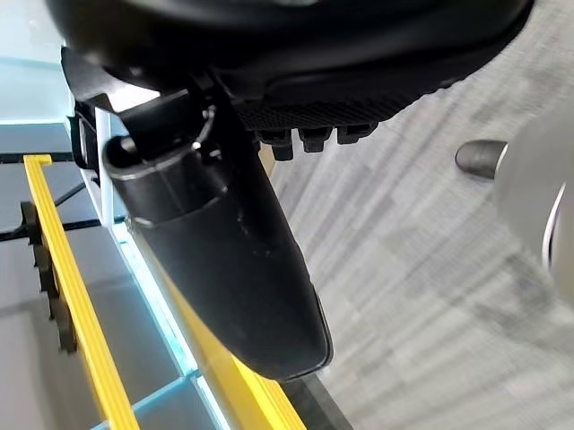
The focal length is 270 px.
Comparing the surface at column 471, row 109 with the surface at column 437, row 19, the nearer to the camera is the surface at column 437, row 19.
